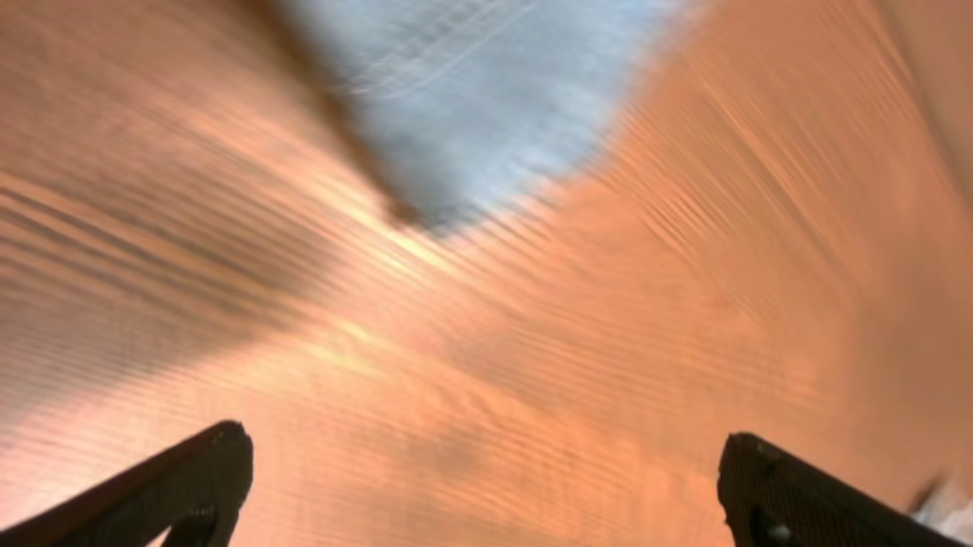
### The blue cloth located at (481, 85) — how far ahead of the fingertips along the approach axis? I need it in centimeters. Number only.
16

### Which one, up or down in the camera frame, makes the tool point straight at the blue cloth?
up

